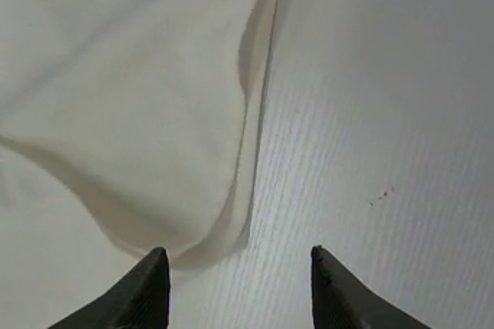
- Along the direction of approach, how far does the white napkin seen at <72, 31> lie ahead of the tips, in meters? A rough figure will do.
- 0.20m
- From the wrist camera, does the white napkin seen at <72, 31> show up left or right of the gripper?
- left
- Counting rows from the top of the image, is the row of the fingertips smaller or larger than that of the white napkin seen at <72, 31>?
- larger
